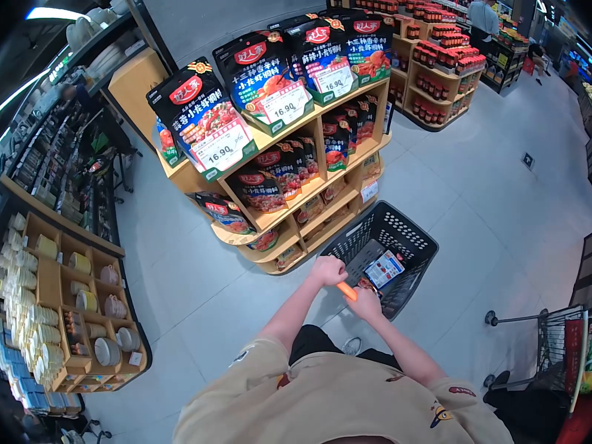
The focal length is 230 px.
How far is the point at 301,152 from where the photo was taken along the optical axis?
31.51 inches

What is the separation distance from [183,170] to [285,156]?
1.187ft

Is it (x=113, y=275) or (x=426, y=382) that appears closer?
(x=426, y=382)

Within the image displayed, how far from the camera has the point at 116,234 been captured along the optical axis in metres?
2.23

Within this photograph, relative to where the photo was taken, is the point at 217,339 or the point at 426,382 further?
the point at 217,339

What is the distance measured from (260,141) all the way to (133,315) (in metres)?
2.06

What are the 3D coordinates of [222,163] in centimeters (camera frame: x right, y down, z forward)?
(-19.6, -15.6, 56.7)

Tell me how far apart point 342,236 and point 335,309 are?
666mm

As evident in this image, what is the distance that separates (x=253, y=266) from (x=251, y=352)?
1274 mm

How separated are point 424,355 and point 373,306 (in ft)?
0.63

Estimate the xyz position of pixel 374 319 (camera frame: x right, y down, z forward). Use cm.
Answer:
(18.5, 23.0, 48.3)

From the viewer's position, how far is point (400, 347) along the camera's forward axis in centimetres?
38.4

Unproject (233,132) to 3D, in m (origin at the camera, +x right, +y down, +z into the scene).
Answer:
(-0.159, -0.230, 0.534)

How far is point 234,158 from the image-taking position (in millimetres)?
577

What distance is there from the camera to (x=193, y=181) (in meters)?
0.72

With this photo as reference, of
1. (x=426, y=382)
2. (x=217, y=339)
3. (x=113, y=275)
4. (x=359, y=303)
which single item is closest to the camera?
(x=426, y=382)

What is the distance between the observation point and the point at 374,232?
1.37m

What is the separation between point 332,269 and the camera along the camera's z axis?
0.58m

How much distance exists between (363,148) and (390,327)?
832mm

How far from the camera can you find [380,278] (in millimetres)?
1285

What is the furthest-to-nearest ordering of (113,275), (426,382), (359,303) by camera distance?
(113,275)
(359,303)
(426,382)

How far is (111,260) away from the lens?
1753 millimetres
